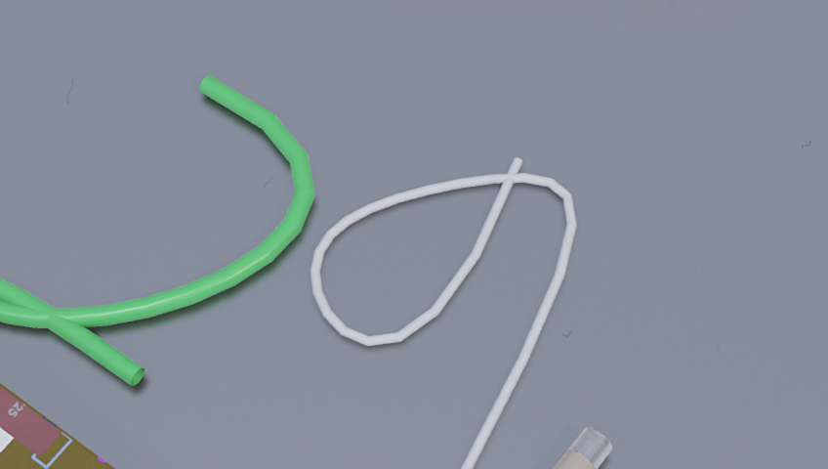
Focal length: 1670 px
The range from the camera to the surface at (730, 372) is 53.1 cm.
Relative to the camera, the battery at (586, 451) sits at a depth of 50.8 cm.
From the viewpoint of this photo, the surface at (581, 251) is 55.4 cm away.
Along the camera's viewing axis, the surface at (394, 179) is 56.9 cm out.
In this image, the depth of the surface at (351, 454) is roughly 52.0 cm.
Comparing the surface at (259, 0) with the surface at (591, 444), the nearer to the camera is the surface at (591, 444).
